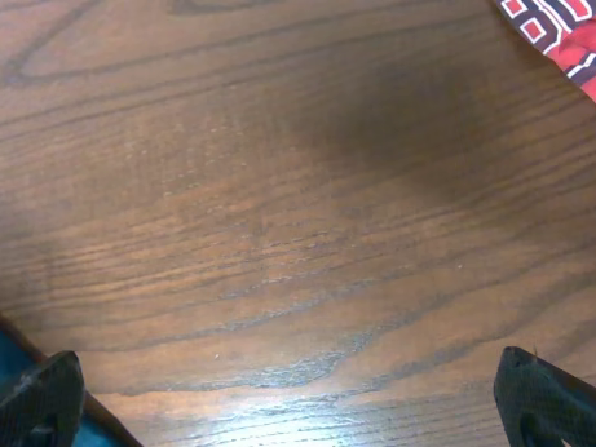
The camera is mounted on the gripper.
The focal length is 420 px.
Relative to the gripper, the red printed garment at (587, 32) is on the right.
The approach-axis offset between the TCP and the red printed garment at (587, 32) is 5.8 inches.
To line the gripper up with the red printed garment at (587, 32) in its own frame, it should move 5.6 inches to the right and 2.9 inches up.
